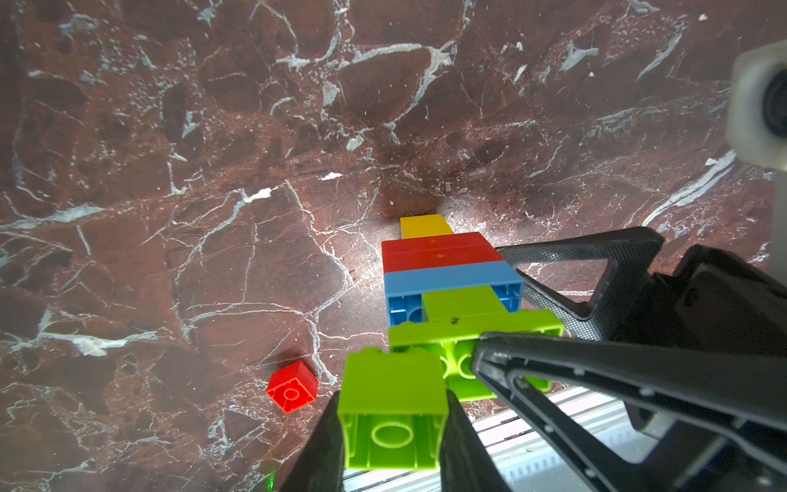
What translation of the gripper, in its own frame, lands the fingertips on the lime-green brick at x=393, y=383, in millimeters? 0 to the left, 15 up, 5 back
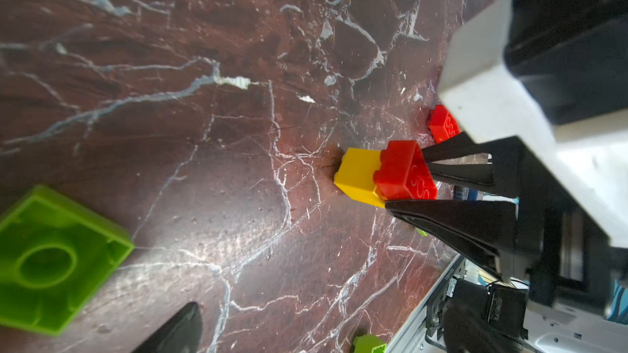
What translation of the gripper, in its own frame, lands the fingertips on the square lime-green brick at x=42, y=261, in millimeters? 93 to the left, 27 up, 2 back
